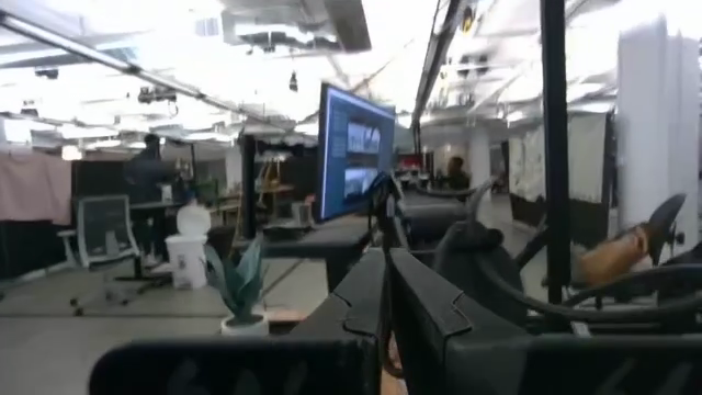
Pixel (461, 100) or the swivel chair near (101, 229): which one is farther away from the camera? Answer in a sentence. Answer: Of pixel (461, 100) and the swivel chair near (101, 229), the more distant from the viewpoint is pixel (461, 100).
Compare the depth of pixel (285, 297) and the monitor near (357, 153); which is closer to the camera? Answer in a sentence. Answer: Weighing pixel (285, 297) against the monitor near (357, 153) for camera distance, the nearer is the monitor near (357, 153).
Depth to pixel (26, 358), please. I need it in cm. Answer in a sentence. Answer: The camera is separated from pixel (26, 358) by 260.2 cm.
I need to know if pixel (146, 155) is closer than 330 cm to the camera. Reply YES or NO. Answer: NO
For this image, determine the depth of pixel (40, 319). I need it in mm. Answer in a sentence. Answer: Pixel (40, 319) appears at a camera distance of 3293 mm.
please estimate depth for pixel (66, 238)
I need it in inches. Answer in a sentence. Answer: Measured from the camera, pixel (66, 238) is 142.3 in away.
